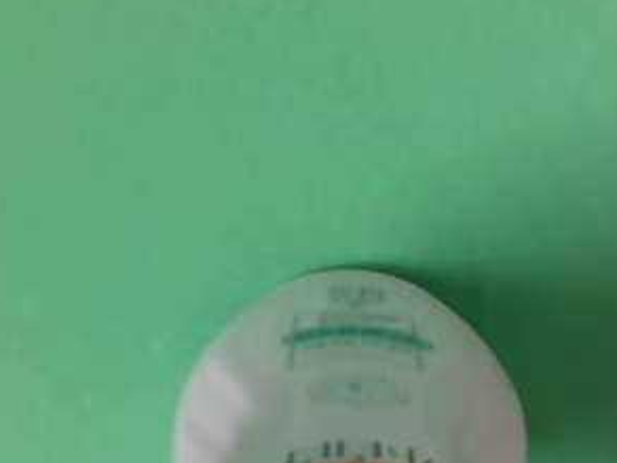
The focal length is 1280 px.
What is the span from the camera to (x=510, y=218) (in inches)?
8.33

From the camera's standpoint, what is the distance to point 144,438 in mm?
220

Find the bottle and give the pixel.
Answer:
(353, 409)

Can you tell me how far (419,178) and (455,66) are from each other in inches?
0.74

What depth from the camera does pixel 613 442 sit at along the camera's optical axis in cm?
21.9

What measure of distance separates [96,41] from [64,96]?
0.010m

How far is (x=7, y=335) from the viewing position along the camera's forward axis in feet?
0.711

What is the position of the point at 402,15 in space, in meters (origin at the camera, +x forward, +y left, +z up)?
(0.205, -0.015, 0.034)

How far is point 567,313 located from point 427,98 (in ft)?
0.142

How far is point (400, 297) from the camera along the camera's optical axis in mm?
195

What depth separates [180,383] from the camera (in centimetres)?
21.8

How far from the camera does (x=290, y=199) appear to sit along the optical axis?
211 millimetres

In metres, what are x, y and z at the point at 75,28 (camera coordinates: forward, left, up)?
(0.206, 0.037, 0.032)

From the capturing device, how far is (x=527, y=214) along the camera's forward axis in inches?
8.33

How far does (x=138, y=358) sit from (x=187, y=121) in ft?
0.135
